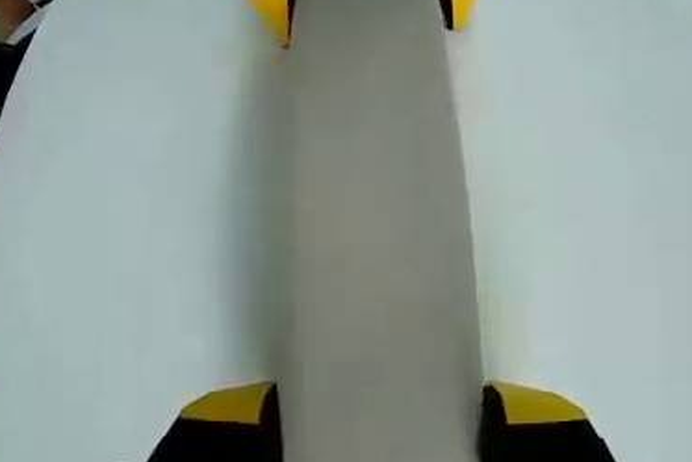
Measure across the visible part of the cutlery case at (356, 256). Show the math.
Real span ≈ 5.1 cm
Endpoints: (282, 256), (472, 256)
Span in the image = 472 - 282 = 190 px
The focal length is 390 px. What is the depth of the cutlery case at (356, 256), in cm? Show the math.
Depth = focal length * real span / span in the image = 390 * 5.1 / 190 = 10.5 cm
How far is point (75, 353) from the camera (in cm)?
12.0
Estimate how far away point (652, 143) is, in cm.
14.8
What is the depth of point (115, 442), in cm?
11.0
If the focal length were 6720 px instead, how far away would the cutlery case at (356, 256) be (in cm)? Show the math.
Depth = focal length * real span / span in the image = 6720 * 5.1 / 190 = 180.4 cm
